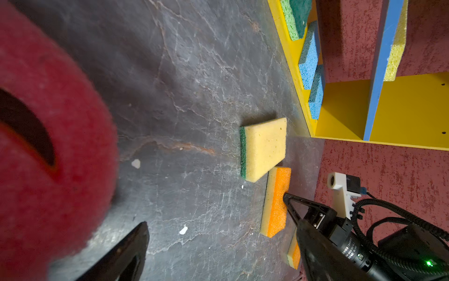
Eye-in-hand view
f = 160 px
Query: If the green sponge at 303,12 slid steadily rightward across the picture while the yellow sponge at 398,47 stayed put, would their side-to-side gap shrink at first?
Result: yes
Query: If you stood in front of the camera looking at it, would the green sponge at 303,12 be on your right?
Result: no
Query: Which side edge of the image, right or left, would the yellow sponge at 398,47 reach first if pushed sideways along the shortest route out?
Result: right
